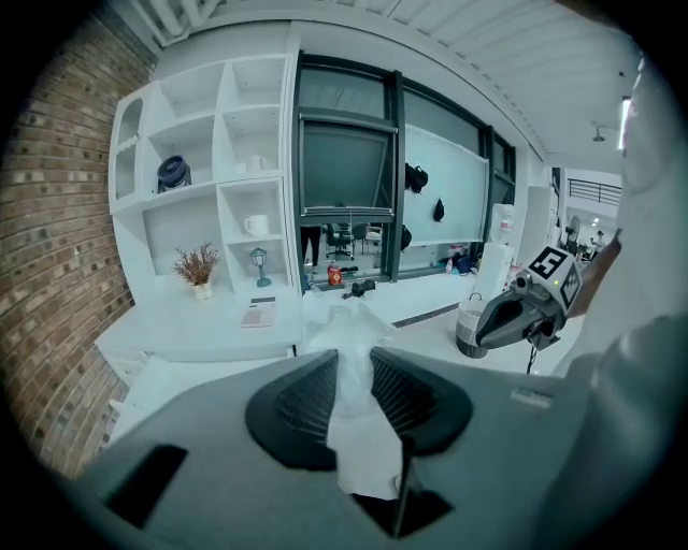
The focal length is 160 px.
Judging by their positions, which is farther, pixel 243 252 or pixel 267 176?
pixel 243 252

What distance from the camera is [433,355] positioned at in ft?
3.996

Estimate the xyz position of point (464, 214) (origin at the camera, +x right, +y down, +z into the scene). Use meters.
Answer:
(1.579, -0.791, 1.841)

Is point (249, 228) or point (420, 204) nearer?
point (249, 228)

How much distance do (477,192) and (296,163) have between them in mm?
2363

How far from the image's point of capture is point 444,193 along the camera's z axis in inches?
64.08

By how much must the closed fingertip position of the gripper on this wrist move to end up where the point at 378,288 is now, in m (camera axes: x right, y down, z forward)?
(0.299, 0.101, 1.463)

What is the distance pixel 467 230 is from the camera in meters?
1.955

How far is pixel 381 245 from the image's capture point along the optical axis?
1690mm

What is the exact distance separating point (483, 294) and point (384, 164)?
6.299 feet

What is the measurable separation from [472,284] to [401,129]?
194.9cm

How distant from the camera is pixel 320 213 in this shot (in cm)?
124.9

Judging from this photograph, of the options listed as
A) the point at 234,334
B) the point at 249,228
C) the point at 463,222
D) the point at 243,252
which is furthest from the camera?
the point at 463,222

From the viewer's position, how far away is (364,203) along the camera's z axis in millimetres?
1465

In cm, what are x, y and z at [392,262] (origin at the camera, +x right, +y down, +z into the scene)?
(46.0, -10.4, 161.6)

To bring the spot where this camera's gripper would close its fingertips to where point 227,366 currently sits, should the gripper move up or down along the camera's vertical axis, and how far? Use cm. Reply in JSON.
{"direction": "down", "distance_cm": 28.5}

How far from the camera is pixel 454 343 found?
131.1 cm

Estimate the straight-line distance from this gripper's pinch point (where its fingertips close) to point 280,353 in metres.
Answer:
0.524

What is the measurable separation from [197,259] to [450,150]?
2.501 metres

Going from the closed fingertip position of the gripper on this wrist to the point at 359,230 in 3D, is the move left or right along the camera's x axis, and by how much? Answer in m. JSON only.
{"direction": "right", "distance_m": 0.106}

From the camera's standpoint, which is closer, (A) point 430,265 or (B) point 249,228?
(B) point 249,228

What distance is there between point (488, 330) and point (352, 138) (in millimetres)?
1619

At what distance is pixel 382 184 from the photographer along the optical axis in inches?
56.80

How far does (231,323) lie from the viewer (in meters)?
0.492

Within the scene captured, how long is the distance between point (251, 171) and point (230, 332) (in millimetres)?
670

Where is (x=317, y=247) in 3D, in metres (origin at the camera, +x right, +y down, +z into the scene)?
(-0.279, -0.235, 1.479)

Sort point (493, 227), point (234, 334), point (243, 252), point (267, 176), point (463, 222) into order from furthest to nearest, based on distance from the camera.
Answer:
point (463, 222)
point (493, 227)
point (243, 252)
point (267, 176)
point (234, 334)
